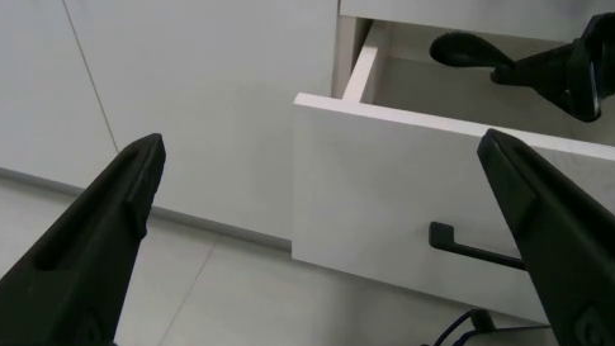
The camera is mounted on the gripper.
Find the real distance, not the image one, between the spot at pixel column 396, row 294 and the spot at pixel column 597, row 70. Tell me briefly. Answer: It's about 547 mm.
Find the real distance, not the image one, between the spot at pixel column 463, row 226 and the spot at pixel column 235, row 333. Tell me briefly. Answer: It's about 507 mm.
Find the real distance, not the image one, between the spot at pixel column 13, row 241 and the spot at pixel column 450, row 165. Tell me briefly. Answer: It's about 901 mm.
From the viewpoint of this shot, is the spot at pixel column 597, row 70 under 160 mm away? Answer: No
